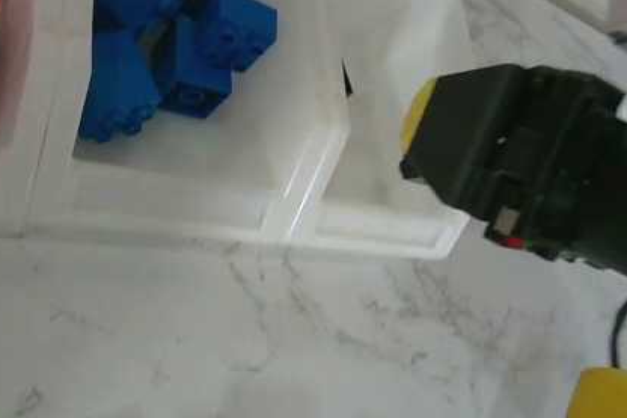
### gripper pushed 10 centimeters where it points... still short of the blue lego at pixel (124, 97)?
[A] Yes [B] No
A

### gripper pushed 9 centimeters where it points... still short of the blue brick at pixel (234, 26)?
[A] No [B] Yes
B

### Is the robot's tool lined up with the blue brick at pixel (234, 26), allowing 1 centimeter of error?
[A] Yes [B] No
B

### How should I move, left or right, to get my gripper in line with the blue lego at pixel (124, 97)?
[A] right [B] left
B

